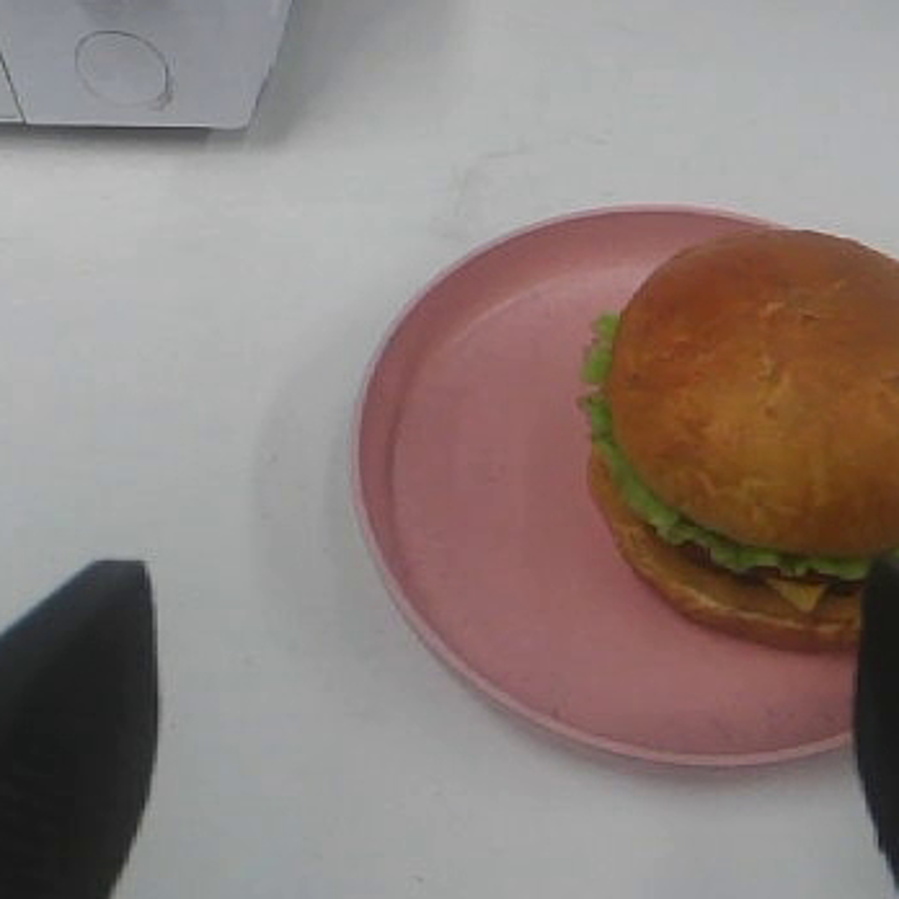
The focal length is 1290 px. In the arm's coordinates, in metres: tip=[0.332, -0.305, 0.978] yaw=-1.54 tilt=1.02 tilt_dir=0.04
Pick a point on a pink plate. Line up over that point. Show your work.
Pink plate: at (486, 492)
Going straight down, the gripper lands: below the image
Error right in the image: about -0.002 m
Error up in the image: about 0.162 m
Image right, in the arm's axes = (cos(yaw), sin(yaw)) = (cos(-1.54), sin(-1.54)) = (0.031, -1.000)
Image up, in the arm's axes = (-sin(yaw), cos(yaw)) = (1.000, 0.031)
Move = error right * image right + error up * image up = -0.002 * (0.031, -1.000) + 0.162 * (1.000, 0.031) = (0.162, 0.007) m
New position = tip + move = (0.332, -0.305) + (0.162, 0.007) = (0.494, -0.298) m
Length of the move = sqrt(0.162^2 + 0.007^2) = 0.162 m
Lined up before the move (within 0.02 m)? 0.162 >= 0.02, so no
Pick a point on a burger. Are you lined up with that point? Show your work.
Burger: at (794, 424)
Going straight down, the gripper lands: below the image
Error right in the image: about 0.076 m
Error up in the image: about 0.128 m
Image right, in the arm's axes = (cos(yaw), sin(yaw)) = (cos(-1.54), sin(-1.54)) = (0.031, -1.000)
Image up, in the arm's axes = (-sin(yaw), cos(yaw)) = (1.000, 0.031)
Move = error right * image right + error up * image up = 0.076 * (0.031, -1.000) + 0.128 * (1.000, 0.031) = (0.130, -0.072) m
New position = tip + move = (0.332, -0.305) + (0.130, -0.072) = (0.462, -0.377) m
Length of the move = sqrt(0.130^2 + (-0.072)^2) = 0.149 m
Lined up (within 0.02 m)? 0.149 >= 0.02, so no
